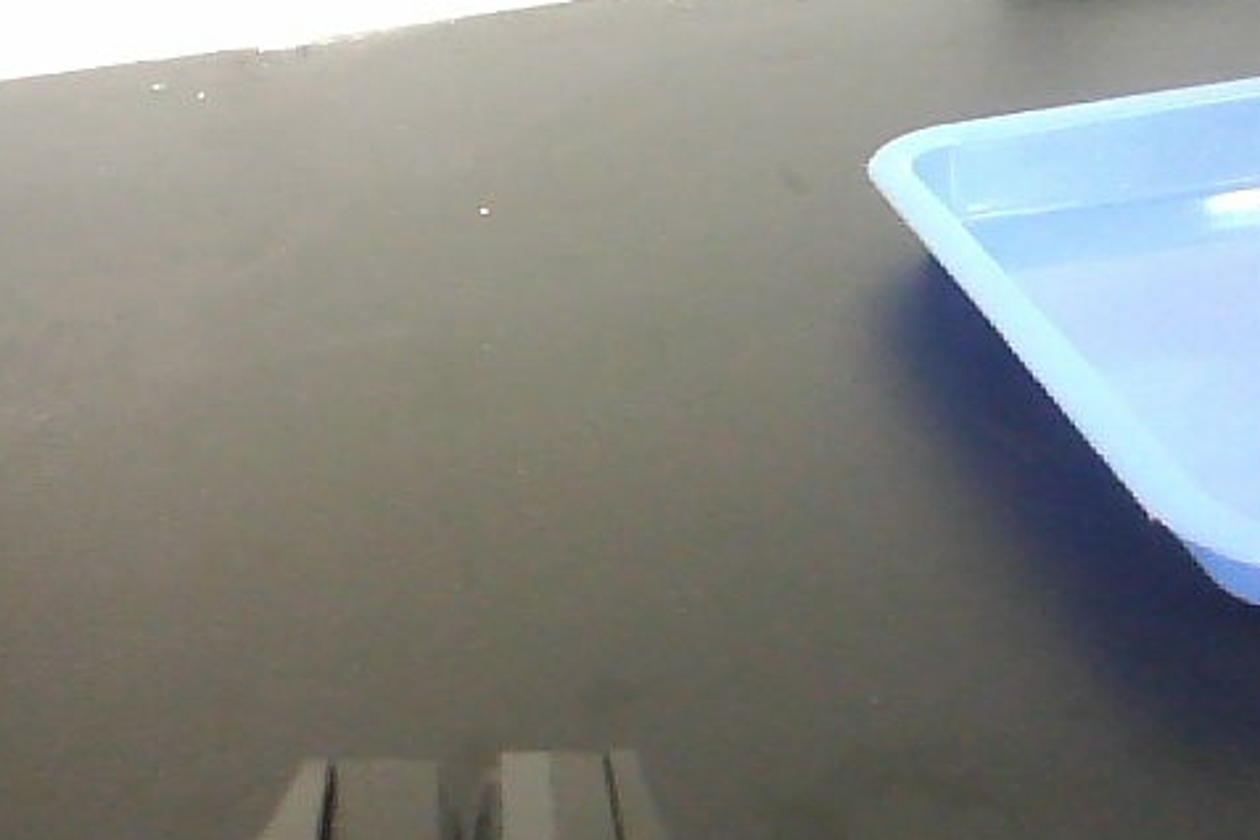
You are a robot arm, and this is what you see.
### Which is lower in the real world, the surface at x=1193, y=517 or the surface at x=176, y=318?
It's the surface at x=176, y=318.

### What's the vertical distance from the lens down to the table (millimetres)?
The camera is at 211 millimeters.

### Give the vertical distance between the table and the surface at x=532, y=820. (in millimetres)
It's 134 millimeters up.

